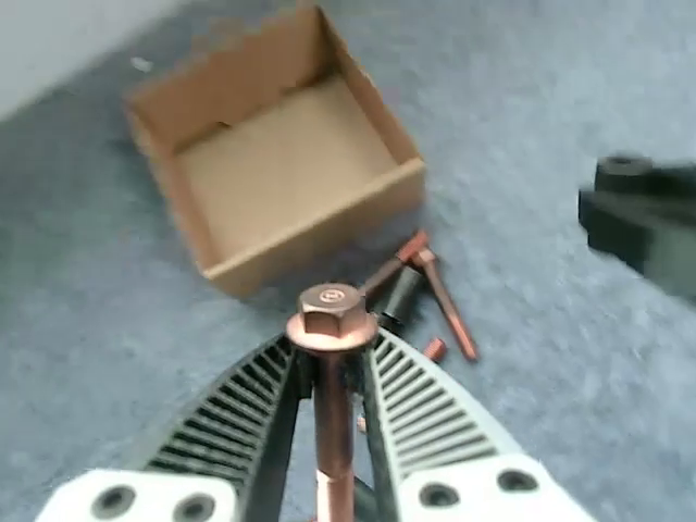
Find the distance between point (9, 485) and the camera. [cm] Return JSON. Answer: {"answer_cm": 32.4}
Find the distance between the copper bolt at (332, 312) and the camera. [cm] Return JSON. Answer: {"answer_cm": 11.3}
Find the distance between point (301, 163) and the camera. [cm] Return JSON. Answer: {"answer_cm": 36.6}
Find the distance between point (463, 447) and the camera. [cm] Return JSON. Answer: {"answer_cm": 8.5}
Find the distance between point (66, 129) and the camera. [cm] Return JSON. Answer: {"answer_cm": 41.1}
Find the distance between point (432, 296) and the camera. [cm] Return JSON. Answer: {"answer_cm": 32.4}
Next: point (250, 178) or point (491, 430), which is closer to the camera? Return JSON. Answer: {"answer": "point (491, 430)"}
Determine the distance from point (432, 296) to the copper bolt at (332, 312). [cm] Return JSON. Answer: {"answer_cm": 22.0}
